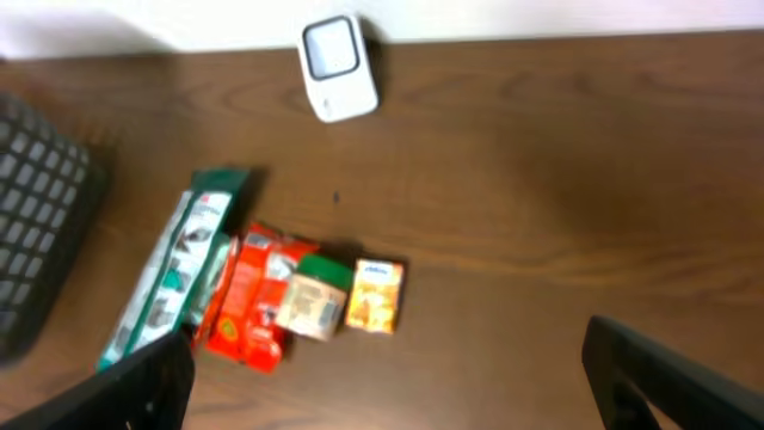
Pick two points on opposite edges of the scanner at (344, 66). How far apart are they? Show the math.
Actual span ≈ 8.7 cm
Opposite edges: (304, 77), (367, 61)
Span in pixels = √((367 − 304)² + (77 − 61)²) = 65 px
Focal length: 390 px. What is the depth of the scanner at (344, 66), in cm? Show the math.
Depth = focal length × actual span ÷ span in pixels = 390 × 8.7 ÷ 65 = 52.2 cm
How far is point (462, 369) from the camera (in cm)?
41.1
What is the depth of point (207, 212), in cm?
49.4
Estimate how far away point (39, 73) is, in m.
0.765
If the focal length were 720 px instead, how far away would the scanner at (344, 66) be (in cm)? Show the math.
Depth = focal length × actual span ÷ span in pixels = 720 × 8.7 ÷ 65 = 96.4 cm
